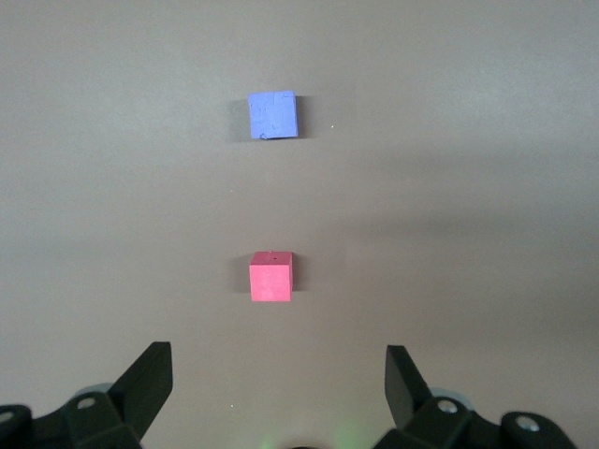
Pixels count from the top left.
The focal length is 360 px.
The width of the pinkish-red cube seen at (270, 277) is 6.5 centimetres.
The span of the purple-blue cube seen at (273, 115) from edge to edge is 6.4 centimetres.
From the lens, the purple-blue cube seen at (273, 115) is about 48.3 centimetres away.
